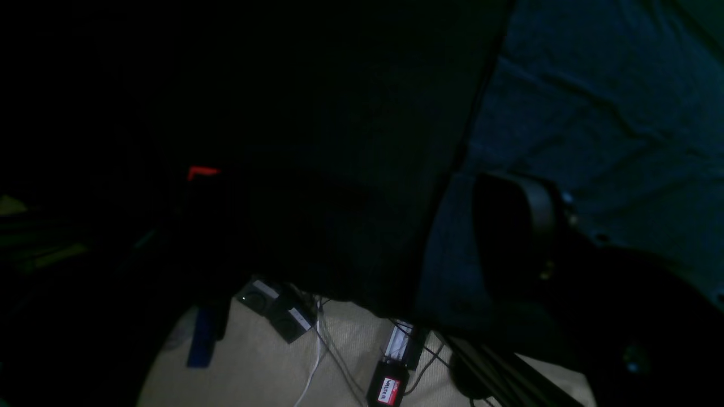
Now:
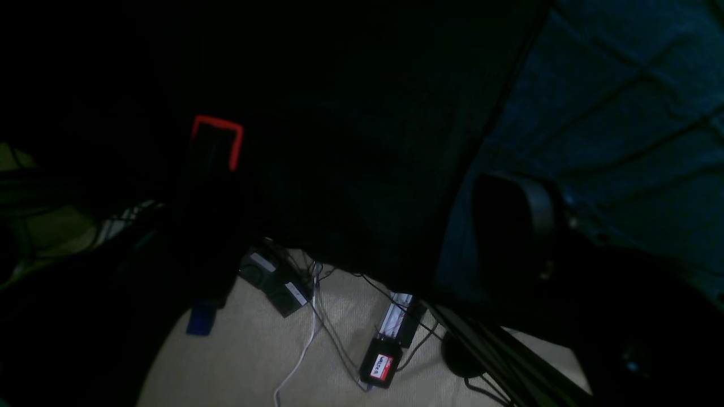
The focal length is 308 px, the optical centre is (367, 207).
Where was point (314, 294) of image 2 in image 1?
[318, 318]
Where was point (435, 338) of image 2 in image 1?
[440, 361]
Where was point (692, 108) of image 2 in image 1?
[650, 130]
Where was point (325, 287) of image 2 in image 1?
[328, 311]
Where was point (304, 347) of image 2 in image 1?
[310, 373]
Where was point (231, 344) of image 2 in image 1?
[236, 374]
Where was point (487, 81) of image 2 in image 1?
[452, 120]
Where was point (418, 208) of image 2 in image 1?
[396, 238]
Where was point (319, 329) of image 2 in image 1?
[324, 354]
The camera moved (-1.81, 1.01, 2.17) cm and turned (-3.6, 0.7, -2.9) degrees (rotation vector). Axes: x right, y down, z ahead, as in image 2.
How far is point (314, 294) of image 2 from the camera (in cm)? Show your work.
In image 1: (318, 318)
Lens distortion: small
With the camera's turn undone = (318, 318) rotated by (3.6, -0.7, 2.9) degrees = (310, 294)
Parallax in x = 310 - 314 = -4 px, too small to triangulate
Depth by eye ≈ 96.7 cm
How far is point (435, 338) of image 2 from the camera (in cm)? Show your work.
In image 1: (440, 361)
Lens distortion: small
With the camera's turn undone = (440, 361) rotated by (3.6, -0.7, 2.9) degrees = (427, 340)
Parallax in x = 427 - 435 = -8 px, too small to triangulate
Depth by eye ≈ 105.5 cm
